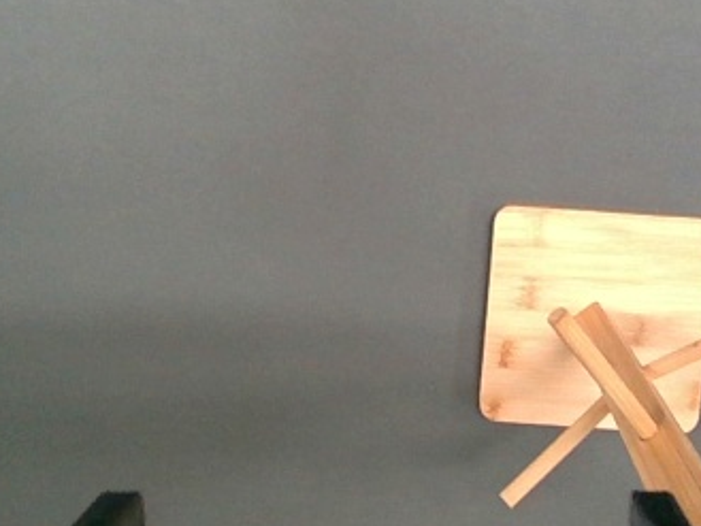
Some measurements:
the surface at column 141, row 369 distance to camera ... 63.7 centimeters
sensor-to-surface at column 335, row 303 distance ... 60.8 centimeters
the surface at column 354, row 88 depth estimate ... 57.2 centimeters
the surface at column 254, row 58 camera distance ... 57.6 centimeters
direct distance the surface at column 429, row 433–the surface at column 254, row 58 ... 30.1 centimeters
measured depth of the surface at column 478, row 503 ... 62.9 centimeters
